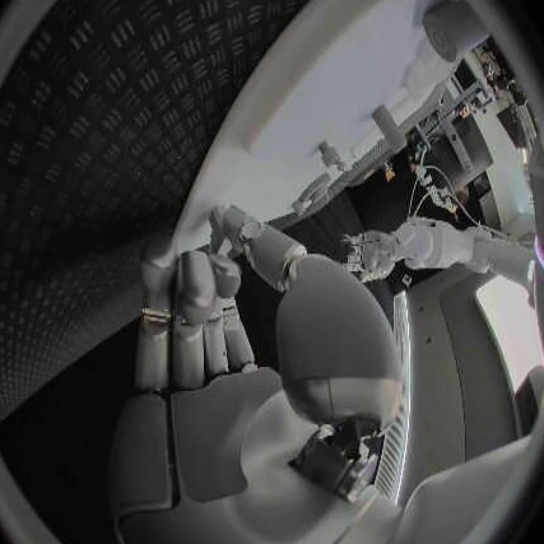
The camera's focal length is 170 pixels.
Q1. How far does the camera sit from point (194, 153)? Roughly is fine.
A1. 71 millimetres, roughly.

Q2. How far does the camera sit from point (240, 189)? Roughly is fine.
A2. 121 millimetres, roughly.

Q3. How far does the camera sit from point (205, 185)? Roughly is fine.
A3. 88 millimetres, roughly.

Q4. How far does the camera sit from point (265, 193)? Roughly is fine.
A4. 164 millimetres, roughly.

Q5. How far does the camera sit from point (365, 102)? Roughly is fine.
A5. 91 millimetres, roughly.

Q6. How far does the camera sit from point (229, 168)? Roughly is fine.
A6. 91 millimetres, roughly.

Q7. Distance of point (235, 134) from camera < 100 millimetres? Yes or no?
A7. yes

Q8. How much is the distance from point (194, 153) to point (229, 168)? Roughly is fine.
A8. 24 millimetres or so.

